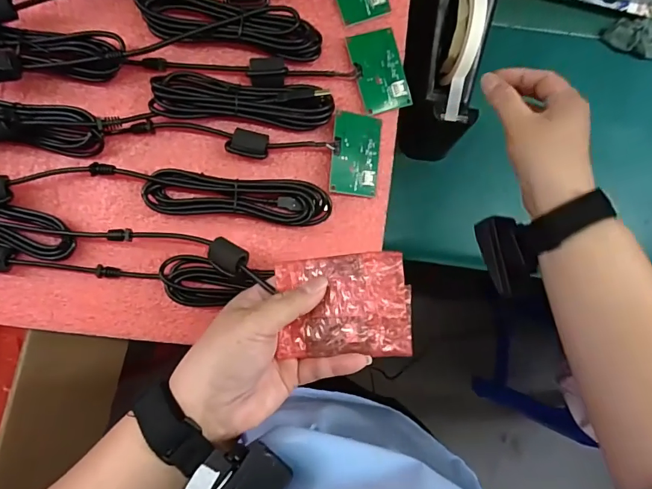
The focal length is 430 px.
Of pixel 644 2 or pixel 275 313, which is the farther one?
pixel 644 2

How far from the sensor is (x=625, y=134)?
563 millimetres

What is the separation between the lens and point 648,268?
0.312 metres

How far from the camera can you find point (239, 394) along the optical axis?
260 millimetres

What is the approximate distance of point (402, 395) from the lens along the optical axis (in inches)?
51.36

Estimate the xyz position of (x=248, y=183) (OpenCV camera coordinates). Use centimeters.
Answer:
(-6.6, -5.1, 35.2)

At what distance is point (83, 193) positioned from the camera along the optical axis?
0.352 m

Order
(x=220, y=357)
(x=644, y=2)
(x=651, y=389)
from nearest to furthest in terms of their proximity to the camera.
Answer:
(x=220, y=357)
(x=651, y=389)
(x=644, y=2)

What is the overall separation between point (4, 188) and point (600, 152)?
0.667 metres

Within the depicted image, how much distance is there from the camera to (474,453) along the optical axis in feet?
4.290

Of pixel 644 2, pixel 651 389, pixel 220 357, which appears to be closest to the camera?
pixel 220 357

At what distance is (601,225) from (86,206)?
40.7 centimetres

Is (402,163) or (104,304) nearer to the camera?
(104,304)

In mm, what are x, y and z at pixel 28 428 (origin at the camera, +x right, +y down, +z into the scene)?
(-431, 266, 585)

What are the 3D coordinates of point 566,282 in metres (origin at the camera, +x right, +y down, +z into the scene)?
(0.182, 0.029, 0.339)

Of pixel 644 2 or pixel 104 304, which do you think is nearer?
pixel 104 304

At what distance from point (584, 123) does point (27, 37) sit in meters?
0.457

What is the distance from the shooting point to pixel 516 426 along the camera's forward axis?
129.2cm

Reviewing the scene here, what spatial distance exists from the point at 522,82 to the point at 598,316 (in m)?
0.210

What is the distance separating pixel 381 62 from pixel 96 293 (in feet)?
1.050

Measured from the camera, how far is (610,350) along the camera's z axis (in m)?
0.315

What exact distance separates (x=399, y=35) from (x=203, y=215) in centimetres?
23.7

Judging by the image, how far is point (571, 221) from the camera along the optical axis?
1.115 feet
